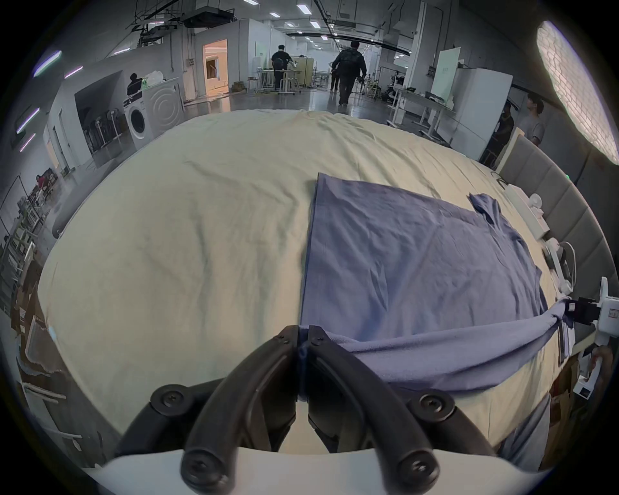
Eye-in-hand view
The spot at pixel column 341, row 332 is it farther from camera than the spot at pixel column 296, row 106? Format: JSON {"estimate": false}
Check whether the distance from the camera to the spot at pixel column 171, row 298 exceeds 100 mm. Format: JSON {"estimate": true}
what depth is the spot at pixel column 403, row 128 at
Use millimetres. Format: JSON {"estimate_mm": 2603}
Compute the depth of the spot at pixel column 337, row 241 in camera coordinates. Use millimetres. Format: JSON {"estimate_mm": 248}
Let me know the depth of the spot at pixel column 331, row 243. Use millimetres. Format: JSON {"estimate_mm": 245}
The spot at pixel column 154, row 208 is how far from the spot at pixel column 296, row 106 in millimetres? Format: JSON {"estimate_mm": 3730}
